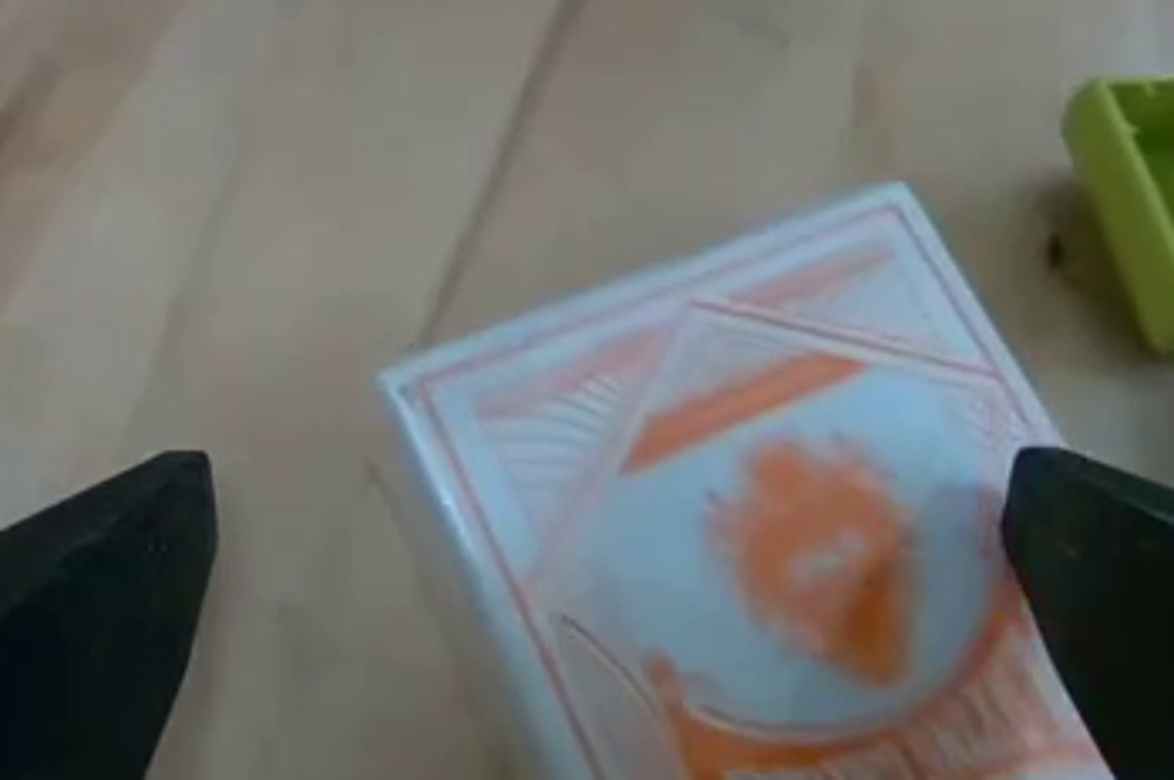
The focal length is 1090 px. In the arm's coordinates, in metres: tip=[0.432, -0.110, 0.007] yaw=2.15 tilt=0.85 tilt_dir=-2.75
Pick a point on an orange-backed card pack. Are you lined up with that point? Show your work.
Orange-backed card pack: at (795, 576)
Going straight down, the gripper lands at: (628, 502)
Gap right in the picture ≈ 0.015 m
Gap up in the picture ≈ -0.008 m
Picture right, in the arm's axes = (cos(yaw), sin(yaw)) = (cos(2.15), sin(2.15)) = (-0.547, 0.837)
Picture up, in the arm's axes = (-sin(yaw), cos(yaw)) = (-0.837, -0.547)
Move = gap right × picture right + gap up × picture up = 0.015 × (-0.547, 0.837) + (-0.008) × (-0.837, -0.547) = (-0.002, 0.017) m
New position = tip + move = (0.432, -0.110) + (-0.002, 0.017) = (0.430, -0.093) m
Distance to move = √((-0.002)² + 0.017²) = 0.017 m
Lined up (within 0.02 m)? 0.017 < 0.02, so yes
